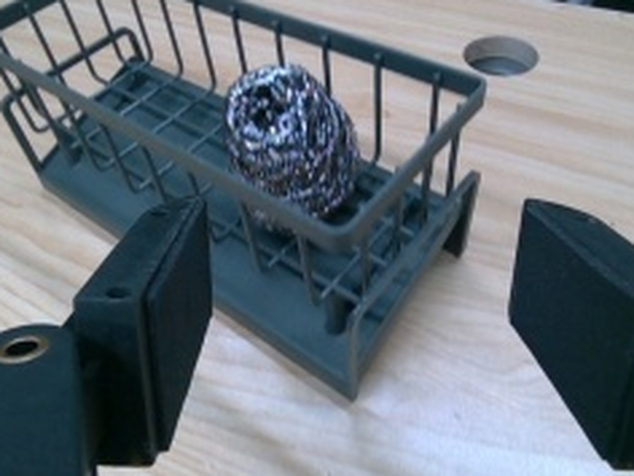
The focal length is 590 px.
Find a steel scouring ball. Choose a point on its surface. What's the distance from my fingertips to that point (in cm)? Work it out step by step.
Where the fingertips would meet: at (362, 254), depth ≈ 11.2 cm
Steel scouring ball: at (294, 141), depth ≈ 21.1 cm
Forward = object depth − fingertip depth = 21.1 − 11.2 = 9.9 cm
Right of the fingertips ≈ -1.7 cm
Down from the fingertips ≈ -3.5 cm
Distance = √(forward² + right² + down²) = √(9.9² + (-1.7)² + (-3.5)²) = 10.6 cm
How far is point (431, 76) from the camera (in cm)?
22.4
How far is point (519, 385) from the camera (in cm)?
23.9
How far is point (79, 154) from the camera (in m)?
0.333
